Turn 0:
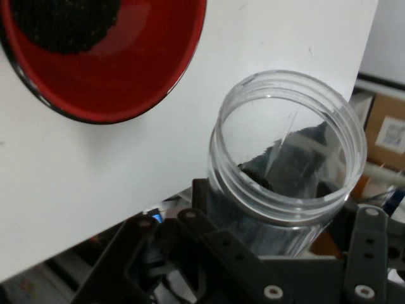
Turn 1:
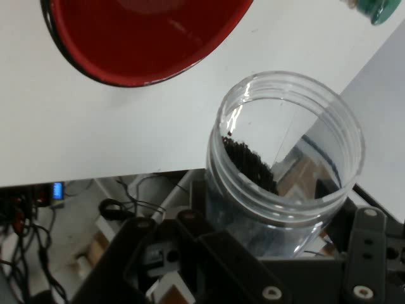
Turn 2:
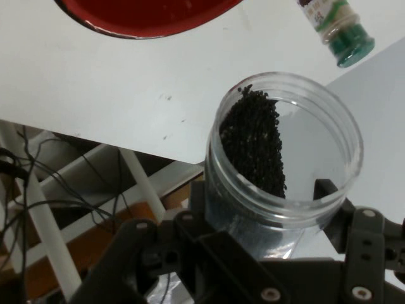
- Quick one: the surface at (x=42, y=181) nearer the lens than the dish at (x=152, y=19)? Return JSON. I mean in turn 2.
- {"estimate": false}
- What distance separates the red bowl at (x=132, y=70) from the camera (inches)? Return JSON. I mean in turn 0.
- {"estimate_in": 11.7}
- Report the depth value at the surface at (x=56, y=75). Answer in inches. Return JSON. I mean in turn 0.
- {"estimate_in": 9.9}
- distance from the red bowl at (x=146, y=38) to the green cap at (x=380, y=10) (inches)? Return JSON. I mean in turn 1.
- {"estimate_in": 8.1}
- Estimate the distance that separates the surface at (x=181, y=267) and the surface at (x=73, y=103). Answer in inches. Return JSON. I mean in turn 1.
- {"estimate_in": 8.3}
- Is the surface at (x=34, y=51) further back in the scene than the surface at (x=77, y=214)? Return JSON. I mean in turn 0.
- {"estimate": false}
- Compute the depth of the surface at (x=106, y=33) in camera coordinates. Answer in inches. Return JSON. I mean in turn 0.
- {"estimate_in": 11.6}
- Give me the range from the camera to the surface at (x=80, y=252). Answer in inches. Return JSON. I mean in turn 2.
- {"estimate_in": 51.6}
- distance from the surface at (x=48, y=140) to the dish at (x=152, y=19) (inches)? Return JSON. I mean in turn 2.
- {"estimate_in": 53.6}
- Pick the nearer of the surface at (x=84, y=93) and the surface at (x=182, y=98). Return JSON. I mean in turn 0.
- {"estimate": "surface at (x=84, y=93)"}
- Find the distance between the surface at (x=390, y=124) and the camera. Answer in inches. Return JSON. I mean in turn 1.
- {"estimate_in": 37.5}
